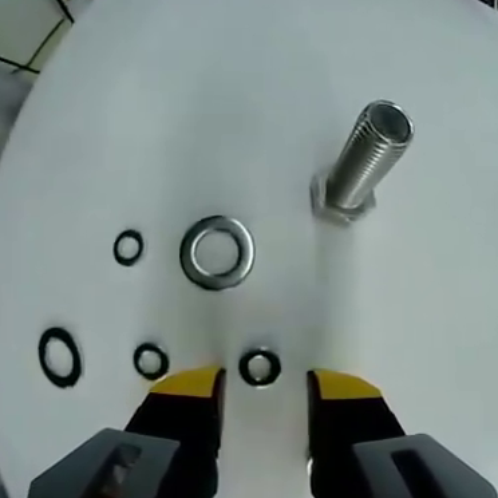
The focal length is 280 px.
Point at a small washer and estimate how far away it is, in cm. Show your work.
Pixel: (260, 366)
Endpoints: (238, 367), (280, 367)
Size in pixels = 280 - 238 = 42 px
True size: about 1.9 cm
Distance from the camera = focal length * true size / size in pixels = 280 * 1.9 / 42 = 12.7 cm
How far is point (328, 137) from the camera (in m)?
0.150
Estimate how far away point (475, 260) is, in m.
0.133
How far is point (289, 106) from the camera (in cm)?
15.5
